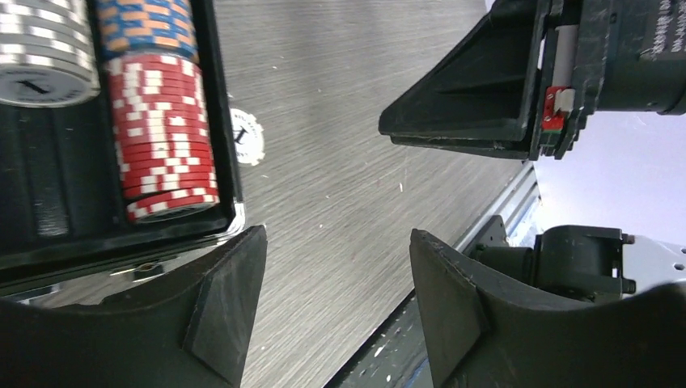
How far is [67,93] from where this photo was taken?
0.464 ft

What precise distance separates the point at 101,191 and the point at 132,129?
0.116 ft

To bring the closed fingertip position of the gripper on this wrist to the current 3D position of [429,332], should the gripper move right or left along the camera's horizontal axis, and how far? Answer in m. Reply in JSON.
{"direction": "right", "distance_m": 0.032}

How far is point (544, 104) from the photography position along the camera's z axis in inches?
6.21

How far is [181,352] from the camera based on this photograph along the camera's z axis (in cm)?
7.3

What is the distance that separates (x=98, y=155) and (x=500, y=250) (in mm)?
397

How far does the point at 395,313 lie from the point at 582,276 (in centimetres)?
17.5

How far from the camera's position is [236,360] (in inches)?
4.32

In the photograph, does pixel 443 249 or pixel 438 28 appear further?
pixel 438 28

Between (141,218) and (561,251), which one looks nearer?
(141,218)

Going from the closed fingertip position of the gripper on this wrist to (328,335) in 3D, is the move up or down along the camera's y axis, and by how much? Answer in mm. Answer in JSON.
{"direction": "down", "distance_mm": 87}

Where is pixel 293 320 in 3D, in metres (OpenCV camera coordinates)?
(-0.034, 0.087, 0.241)

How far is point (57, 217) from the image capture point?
0.148 metres

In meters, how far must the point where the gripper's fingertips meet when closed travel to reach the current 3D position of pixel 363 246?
0.153

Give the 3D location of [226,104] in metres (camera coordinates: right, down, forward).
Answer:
(-0.060, -0.047, 0.182)

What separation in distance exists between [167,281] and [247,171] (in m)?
0.144

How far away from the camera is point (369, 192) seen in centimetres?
31.0

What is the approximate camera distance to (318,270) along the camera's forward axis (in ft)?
0.858

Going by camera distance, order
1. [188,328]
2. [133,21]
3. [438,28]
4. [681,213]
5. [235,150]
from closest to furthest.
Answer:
1. [188,328]
2. [133,21]
3. [235,150]
4. [438,28]
5. [681,213]

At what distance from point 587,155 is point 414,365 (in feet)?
1.561

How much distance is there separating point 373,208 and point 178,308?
24.8 cm

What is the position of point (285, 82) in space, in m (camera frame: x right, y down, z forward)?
(-0.041, -0.082, 0.254)

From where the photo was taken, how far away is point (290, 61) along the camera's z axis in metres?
0.259

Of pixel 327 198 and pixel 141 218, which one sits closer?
pixel 141 218

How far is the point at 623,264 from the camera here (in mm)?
312

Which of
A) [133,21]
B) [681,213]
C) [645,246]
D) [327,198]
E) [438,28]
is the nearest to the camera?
[133,21]

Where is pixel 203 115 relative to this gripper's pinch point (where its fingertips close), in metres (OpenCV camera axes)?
(-0.062, -0.056, 0.014)
